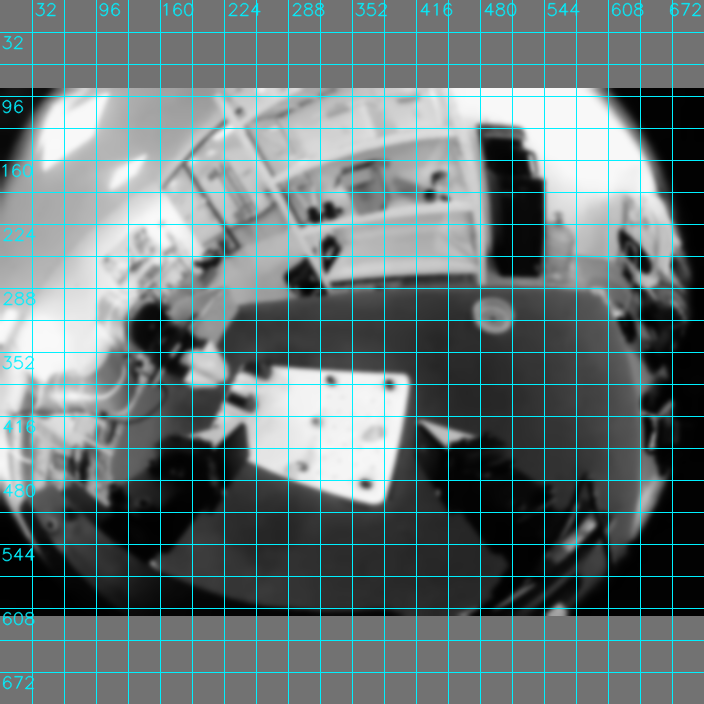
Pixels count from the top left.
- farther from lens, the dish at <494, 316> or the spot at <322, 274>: spot at <322, 274>
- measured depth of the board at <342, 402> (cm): 28.9
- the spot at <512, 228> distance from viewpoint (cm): 97.7
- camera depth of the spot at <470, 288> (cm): 33.5
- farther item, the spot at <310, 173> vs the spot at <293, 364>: spot at <310, 173>
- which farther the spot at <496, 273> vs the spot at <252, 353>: spot at <496, 273>
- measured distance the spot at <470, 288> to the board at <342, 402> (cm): 27.5
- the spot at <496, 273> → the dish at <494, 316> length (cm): 142.4
